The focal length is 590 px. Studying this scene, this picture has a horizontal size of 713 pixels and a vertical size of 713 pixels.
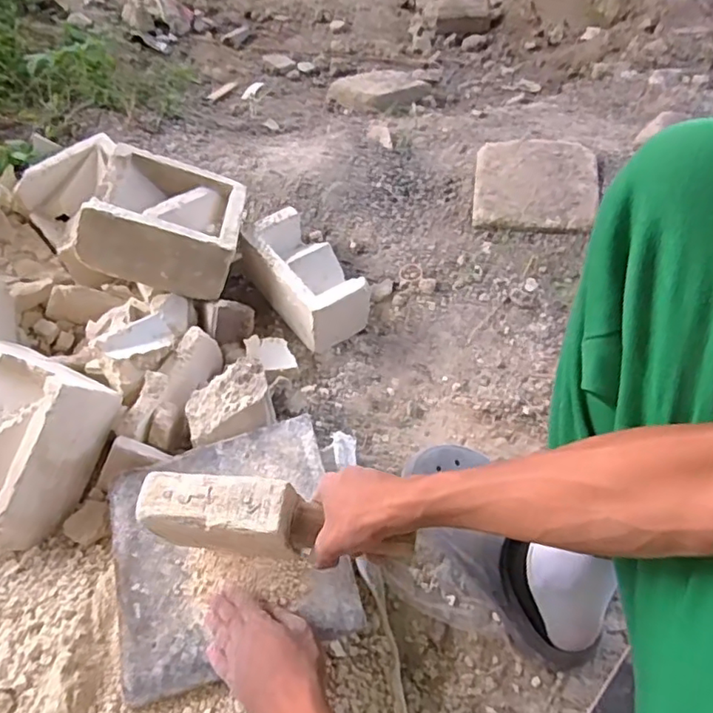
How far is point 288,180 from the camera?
3.434 ft

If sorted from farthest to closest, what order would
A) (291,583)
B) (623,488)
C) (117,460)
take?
(117,460) > (291,583) > (623,488)

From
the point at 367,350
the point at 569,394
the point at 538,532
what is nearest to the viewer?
the point at 538,532

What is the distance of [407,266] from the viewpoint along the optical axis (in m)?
0.939

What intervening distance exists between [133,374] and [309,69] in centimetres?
127.9

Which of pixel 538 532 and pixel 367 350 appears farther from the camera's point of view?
pixel 367 350

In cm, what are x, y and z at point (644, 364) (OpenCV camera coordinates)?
(20.2, 0.5, 41.2)

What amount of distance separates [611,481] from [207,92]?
1.550 meters

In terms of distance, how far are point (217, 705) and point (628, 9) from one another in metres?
1.670

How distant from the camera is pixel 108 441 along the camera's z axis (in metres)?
0.731

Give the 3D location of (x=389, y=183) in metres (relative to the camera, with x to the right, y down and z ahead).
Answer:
(0.061, -0.320, 1.089)

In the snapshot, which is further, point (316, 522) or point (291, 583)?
point (291, 583)

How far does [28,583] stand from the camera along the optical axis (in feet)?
2.134

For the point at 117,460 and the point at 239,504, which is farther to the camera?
the point at 117,460

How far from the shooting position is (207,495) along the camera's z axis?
0.521 m

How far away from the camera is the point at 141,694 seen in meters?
0.556

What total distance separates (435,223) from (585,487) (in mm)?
688

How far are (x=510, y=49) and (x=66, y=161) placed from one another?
128.9cm

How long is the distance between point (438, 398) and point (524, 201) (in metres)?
0.380

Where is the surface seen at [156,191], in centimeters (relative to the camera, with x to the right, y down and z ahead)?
(-29.8, -24.5, 87.8)

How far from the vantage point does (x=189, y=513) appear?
1.697 ft

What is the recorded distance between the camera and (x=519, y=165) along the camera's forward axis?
1000 millimetres

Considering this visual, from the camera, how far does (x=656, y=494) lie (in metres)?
0.360
